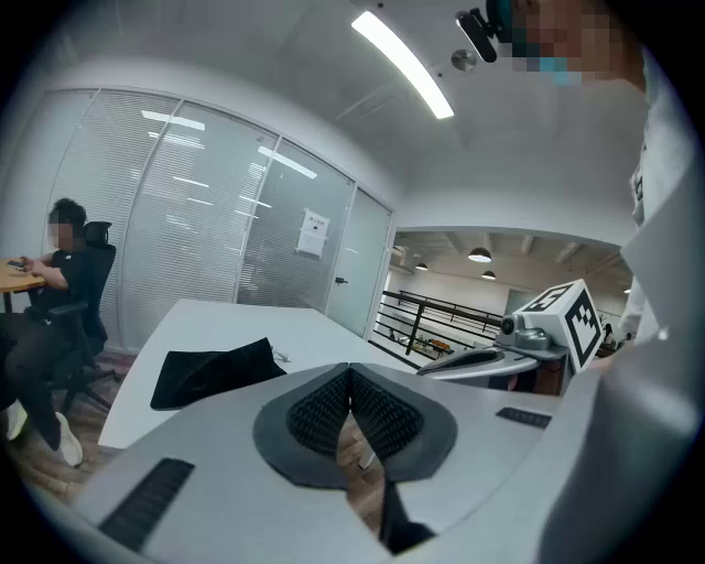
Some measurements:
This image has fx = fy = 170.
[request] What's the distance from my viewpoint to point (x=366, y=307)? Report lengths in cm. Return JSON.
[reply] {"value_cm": 259}
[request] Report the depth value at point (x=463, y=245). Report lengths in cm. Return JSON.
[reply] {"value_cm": 387}
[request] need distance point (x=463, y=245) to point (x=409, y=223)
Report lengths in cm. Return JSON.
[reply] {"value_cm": 234}
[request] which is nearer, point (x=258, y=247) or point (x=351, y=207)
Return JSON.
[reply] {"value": "point (x=258, y=247)"}
